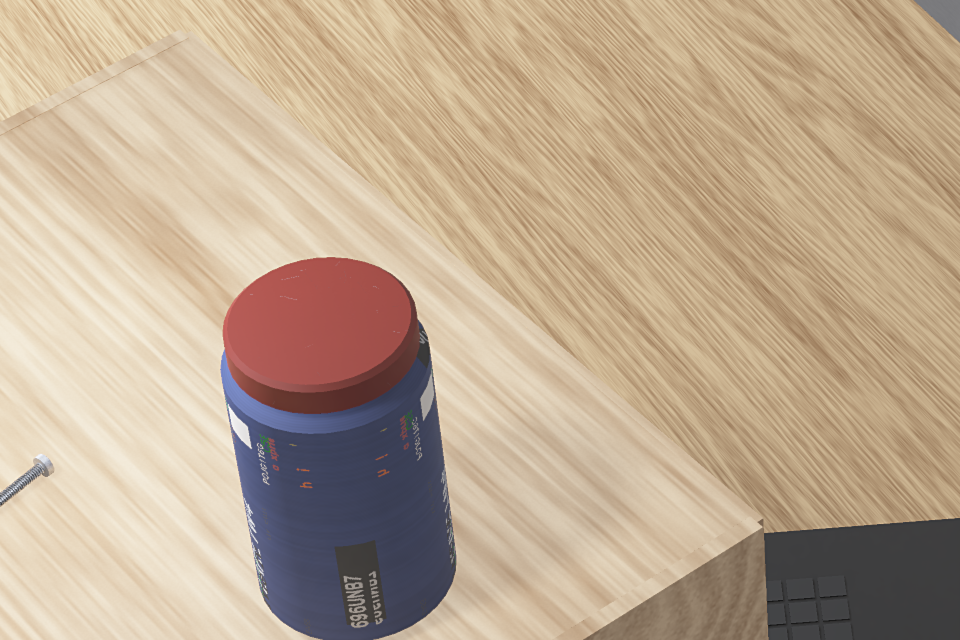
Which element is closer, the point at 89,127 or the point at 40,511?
the point at 40,511

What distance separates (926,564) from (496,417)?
29.89 inches

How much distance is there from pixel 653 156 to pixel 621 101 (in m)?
0.064

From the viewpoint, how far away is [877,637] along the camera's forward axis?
216.0cm

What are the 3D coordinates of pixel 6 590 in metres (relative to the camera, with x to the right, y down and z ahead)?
(-0.188, 0.107, 1.447)

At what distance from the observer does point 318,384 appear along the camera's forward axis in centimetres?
131.5

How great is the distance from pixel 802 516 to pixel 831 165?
0.329 m

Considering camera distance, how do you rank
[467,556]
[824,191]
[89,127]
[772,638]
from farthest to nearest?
[824,191] > [772,638] > [89,127] > [467,556]

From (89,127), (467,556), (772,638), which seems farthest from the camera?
(772,638)

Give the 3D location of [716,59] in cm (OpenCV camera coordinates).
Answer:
(16.7, -18.4, 257.9)

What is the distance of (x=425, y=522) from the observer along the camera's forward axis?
138.1 centimetres

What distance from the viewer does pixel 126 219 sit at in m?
1.603

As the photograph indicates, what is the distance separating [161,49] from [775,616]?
66.1cm

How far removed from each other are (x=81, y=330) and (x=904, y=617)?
76.7cm

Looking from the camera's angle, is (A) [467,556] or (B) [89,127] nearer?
(A) [467,556]

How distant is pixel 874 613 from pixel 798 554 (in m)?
0.066

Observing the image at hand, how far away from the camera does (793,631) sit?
216.8 centimetres

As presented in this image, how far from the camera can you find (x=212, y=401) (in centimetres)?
151.5

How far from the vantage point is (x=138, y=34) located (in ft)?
8.706

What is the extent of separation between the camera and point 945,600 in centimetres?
217.7

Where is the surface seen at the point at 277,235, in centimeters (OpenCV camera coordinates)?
(-8.8, -3.7, 158.7)

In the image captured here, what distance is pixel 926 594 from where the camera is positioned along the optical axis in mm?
2182

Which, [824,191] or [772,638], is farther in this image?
[824,191]
